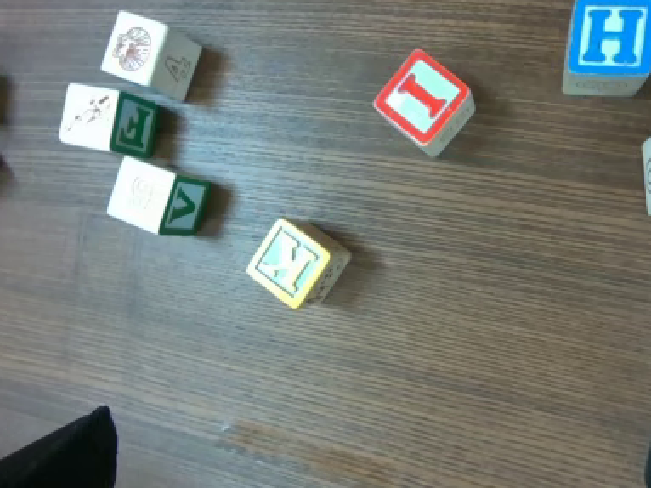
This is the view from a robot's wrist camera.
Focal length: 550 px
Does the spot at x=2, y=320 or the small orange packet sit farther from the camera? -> Small orange packet not found
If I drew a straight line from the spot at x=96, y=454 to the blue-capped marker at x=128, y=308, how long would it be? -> Can't see any blue-capped marker
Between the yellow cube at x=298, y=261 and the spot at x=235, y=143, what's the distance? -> 8 centimetres
